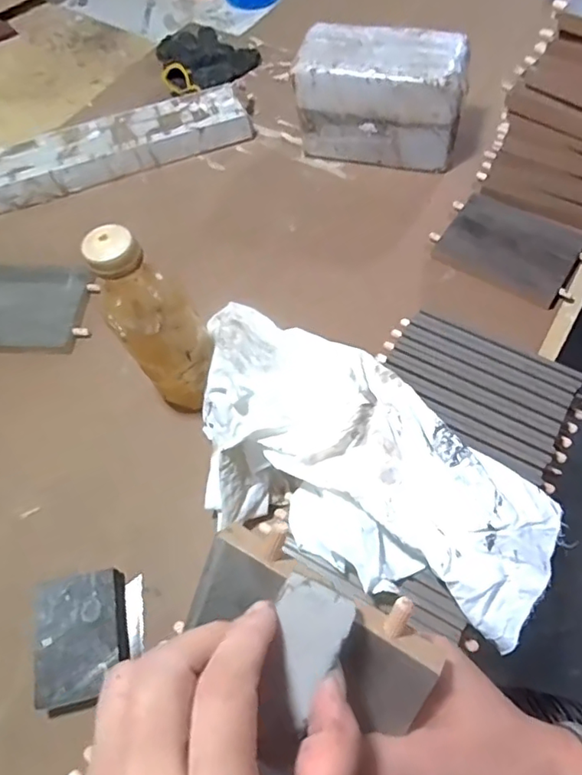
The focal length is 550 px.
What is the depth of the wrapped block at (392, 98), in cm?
70.7
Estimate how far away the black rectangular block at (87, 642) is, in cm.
46.6
